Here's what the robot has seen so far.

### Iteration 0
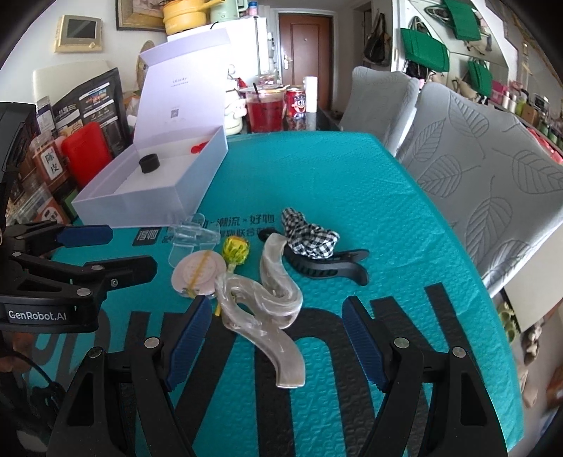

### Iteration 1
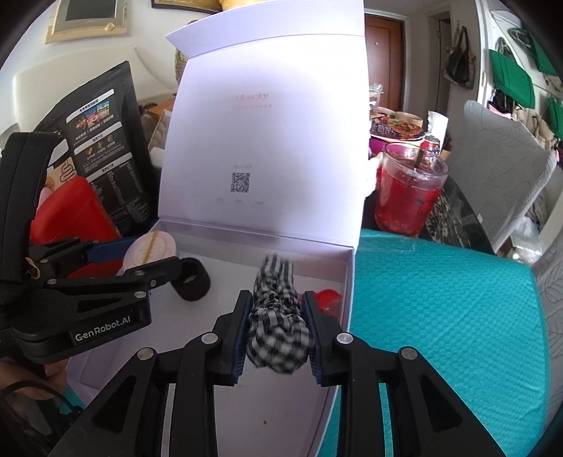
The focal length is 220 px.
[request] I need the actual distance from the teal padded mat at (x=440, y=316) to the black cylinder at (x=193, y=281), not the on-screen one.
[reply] approximately 25.3 cm
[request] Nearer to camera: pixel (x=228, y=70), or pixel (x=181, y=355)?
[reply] pixel (x=181, y=355)
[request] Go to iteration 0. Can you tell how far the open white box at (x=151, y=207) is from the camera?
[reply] approximately 23.1 cm
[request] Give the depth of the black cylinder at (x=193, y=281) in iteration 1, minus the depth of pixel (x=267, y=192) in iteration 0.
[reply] -8.6 cm
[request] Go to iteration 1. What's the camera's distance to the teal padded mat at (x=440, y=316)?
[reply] approximately 16.3 cm
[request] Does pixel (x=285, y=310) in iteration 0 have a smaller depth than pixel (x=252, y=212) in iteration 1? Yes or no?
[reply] yes
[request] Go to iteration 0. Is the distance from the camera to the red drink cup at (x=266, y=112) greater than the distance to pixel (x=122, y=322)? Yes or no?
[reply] yes
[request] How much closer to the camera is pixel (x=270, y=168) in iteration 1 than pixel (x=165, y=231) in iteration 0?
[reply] 6.2 cm
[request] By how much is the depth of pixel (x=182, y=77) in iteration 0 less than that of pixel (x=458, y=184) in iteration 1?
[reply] 16.3 cm
